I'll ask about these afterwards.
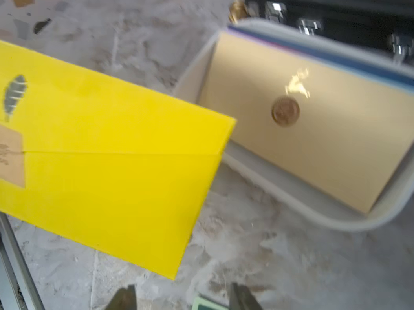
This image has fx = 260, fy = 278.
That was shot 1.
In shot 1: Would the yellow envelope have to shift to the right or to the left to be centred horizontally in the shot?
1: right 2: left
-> 1
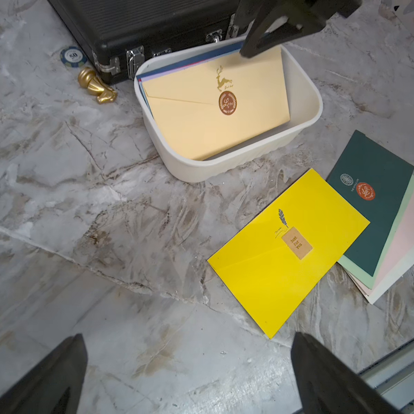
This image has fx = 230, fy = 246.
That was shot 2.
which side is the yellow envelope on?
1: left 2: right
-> 2
